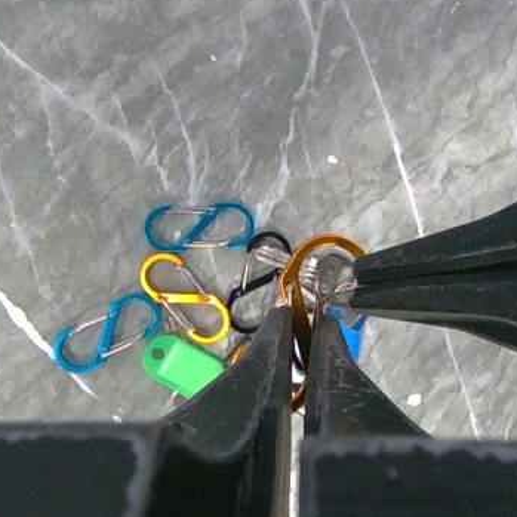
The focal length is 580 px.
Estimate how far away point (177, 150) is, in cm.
27.8
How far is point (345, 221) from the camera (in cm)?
29.4
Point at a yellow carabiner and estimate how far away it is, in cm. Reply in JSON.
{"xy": [168, 298], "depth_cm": 27.5}
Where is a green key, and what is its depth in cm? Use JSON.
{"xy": [175, 362], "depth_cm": 27.4}
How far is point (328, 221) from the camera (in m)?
0.292
